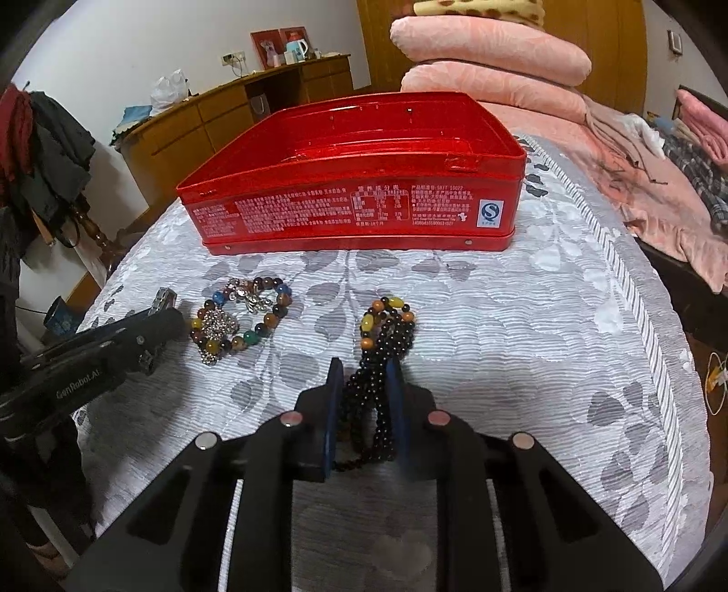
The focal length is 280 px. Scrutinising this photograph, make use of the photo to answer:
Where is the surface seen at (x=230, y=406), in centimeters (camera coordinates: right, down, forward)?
(-6.9, 5.5, 12.5)

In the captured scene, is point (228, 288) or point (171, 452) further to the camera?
point (228, 288)

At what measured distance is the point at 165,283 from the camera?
20.2 centimetres

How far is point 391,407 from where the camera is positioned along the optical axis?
9.0 cm

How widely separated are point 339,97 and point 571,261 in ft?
8.890

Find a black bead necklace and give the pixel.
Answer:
(382,360)

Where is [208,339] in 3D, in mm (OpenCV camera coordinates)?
(-91, 24, 144)

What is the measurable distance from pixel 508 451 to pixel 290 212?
0.556 feet

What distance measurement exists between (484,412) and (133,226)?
2052mm

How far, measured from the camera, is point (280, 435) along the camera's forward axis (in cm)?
6.8

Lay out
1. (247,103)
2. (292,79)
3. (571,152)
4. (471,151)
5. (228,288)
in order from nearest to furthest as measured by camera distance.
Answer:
(228,288) → (471,151) → (571,152) → (247,103) → (292,79)

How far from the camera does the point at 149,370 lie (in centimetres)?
14.0

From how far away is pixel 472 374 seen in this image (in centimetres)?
12.0

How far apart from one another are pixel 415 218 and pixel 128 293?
27.3 centimetres

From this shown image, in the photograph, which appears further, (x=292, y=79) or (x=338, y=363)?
(x=292, y=79)

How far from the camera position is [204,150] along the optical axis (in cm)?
126.7

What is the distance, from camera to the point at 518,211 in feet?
0.634

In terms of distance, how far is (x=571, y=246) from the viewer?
16.2 centimetres
